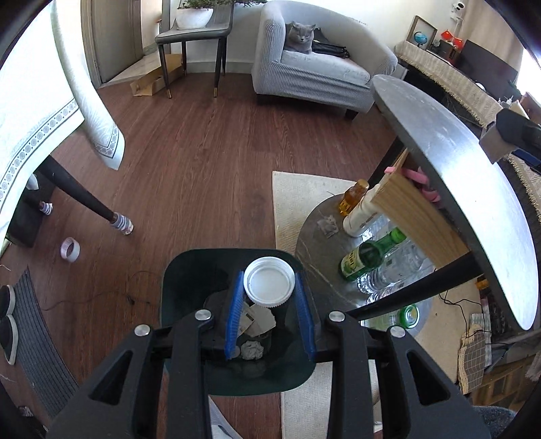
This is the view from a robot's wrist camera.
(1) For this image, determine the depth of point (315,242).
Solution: 508 mm
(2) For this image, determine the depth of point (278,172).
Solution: 788 mm
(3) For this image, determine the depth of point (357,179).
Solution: 845 mm
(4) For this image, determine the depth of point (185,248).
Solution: 591 mm
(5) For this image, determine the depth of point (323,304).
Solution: 89 mm
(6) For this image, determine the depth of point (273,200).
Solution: 719 mm
